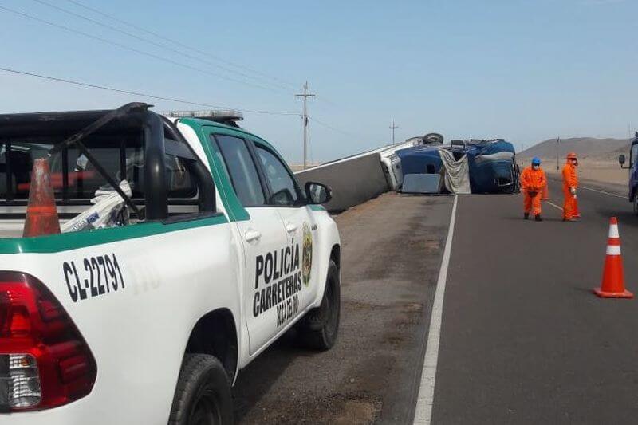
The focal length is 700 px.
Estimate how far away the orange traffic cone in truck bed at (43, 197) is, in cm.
319.5
